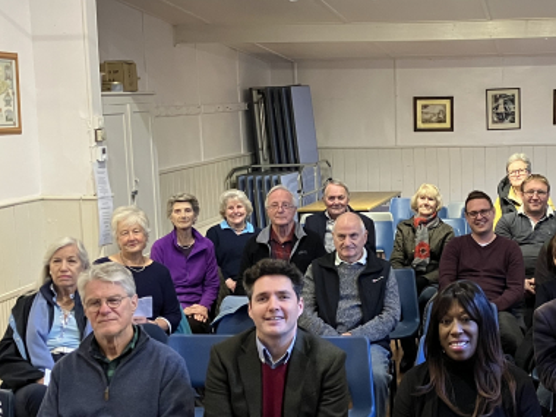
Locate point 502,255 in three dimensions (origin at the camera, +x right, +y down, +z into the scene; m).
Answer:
(1.14, 0.24, 4.68)

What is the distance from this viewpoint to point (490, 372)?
2.65 meters

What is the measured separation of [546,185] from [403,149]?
21.6ft

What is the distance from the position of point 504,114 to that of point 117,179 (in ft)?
18.7

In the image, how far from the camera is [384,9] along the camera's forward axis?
312 inches

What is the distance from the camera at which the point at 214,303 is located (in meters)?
5.06

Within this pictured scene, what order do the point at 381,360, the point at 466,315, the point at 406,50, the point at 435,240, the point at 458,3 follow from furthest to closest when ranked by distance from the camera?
the point at 406,50, the point at 458,3, the point at 435,240, the point at 381,360, the point at 466,315

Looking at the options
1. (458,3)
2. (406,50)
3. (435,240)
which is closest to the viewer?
(435,240)

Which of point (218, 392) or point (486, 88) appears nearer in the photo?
point (218, 392)

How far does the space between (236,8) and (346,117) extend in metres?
4.37

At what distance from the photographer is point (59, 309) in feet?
12.6

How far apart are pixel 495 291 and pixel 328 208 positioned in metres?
1.29

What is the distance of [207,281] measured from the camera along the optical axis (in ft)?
16.7

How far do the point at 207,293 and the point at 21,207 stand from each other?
1397mm

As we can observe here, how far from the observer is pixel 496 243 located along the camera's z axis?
471 cm

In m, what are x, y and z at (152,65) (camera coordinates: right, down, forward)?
(-1.06, -1.23, 8.41)

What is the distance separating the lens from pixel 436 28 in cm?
893

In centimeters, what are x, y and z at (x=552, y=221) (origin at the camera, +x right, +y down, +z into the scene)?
(161, 7, 536)

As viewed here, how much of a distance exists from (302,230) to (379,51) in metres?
6.41

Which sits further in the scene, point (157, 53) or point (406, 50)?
point (406, 50)

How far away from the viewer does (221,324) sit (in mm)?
4383

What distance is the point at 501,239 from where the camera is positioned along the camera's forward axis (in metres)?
4.72

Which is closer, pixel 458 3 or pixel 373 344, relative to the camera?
pixel 373 344
